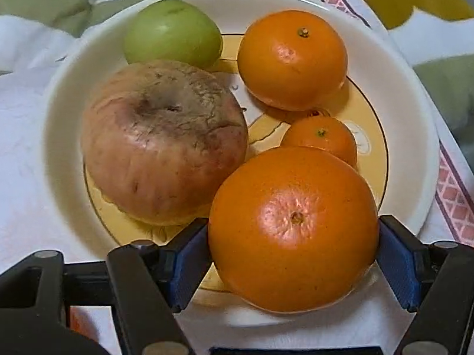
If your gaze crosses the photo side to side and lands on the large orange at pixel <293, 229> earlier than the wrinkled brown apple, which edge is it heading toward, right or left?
Left
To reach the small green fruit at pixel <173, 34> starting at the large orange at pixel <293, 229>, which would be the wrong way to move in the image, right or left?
Right
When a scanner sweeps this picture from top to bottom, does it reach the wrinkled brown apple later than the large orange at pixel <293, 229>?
No
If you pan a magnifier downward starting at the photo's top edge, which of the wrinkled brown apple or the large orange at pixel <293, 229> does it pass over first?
The wrinkled brown apple
